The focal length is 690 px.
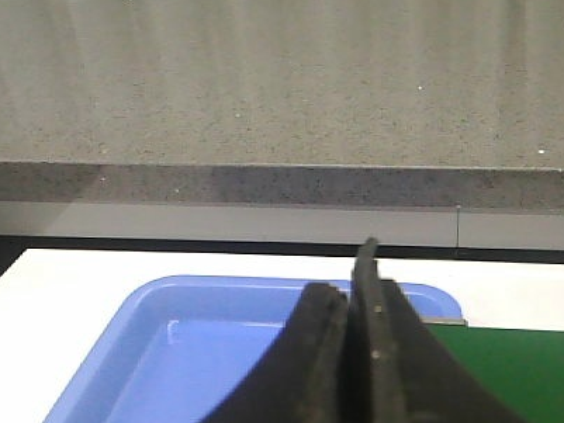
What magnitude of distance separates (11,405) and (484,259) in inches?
15.60

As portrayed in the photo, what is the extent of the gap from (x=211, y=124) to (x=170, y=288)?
0.191 meters

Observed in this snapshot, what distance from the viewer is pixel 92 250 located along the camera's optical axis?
2.236ft

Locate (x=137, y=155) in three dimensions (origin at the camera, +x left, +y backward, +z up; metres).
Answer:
(0.131, -0.641, 0.052)

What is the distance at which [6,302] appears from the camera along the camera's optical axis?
2.047ft

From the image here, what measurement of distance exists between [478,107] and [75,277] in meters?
0.416

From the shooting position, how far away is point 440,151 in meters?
0.596

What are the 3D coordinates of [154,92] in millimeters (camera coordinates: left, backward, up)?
(142, -781, 134)

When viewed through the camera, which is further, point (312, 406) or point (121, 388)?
point (121, 388)

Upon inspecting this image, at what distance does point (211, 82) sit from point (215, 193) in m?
0.215

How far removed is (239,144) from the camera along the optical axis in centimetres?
64.4

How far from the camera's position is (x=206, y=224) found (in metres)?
0.656

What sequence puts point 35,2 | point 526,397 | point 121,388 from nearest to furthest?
point 526,397
point 121,388
point 35,2

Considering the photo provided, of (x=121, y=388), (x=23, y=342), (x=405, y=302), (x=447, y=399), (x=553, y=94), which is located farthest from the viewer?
(x=553, y=94)

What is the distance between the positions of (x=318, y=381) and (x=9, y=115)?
73.6 centimetres

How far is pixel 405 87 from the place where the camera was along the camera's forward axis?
73.6 cm

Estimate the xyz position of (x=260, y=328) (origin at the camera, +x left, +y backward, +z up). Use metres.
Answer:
(0.016, -0.559, -0.092)

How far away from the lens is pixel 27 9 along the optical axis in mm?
1171

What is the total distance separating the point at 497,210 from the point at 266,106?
0.268 meters

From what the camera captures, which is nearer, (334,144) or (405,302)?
(405,302)

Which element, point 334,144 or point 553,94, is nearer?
point 334,144

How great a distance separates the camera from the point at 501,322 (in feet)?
1.780

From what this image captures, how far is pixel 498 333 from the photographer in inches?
16.83
